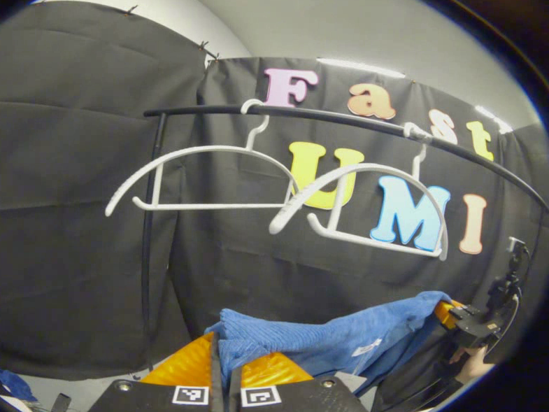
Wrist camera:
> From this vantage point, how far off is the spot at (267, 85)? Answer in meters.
1.066
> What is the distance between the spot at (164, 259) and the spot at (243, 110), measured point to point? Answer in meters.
1.044
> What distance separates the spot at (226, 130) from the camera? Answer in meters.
1.083
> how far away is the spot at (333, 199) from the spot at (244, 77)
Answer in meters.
0.895
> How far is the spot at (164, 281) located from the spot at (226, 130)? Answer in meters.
1.016
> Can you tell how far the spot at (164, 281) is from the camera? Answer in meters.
1.087
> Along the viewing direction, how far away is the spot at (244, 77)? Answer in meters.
1.079
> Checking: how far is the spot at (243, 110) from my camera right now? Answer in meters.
0.336
